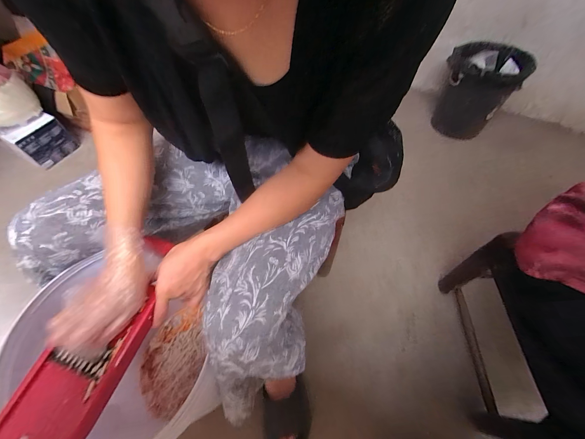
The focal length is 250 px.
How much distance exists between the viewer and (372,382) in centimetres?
59.5

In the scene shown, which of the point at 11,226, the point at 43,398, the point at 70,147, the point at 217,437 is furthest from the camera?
the point at 70,147

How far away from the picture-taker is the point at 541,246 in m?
0.370

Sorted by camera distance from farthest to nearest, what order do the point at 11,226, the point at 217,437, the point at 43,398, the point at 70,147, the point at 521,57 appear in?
the point at 70,147, the point at 521,57, the point at 217,437, the point at 11,226, the point at 43,398

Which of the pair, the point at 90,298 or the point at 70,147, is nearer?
the point at 90,298

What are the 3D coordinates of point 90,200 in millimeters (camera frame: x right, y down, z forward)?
(-312, -30, 386)

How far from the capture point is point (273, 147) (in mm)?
396

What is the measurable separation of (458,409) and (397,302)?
25.6 cm

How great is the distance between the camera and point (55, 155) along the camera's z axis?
38.20 inches

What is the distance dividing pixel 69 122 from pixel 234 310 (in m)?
1.158

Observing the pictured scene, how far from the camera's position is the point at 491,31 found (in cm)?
96.6

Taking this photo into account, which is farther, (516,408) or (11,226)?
(516,408)

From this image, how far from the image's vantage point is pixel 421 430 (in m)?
0.530

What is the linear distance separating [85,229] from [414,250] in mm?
821

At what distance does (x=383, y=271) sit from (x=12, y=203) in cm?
129.3

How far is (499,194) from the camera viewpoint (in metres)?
0.981

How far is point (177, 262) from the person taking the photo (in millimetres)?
356

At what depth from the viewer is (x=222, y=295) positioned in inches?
12.19

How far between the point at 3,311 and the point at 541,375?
1.246 meters

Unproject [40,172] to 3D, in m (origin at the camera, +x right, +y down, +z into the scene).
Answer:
(-0.958, -0.178, 0.945)

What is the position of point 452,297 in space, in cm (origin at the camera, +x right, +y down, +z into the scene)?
(43.4, 21.1, 67.5)

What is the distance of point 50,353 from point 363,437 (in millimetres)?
605

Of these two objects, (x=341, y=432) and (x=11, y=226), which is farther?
(x=341, y=432)
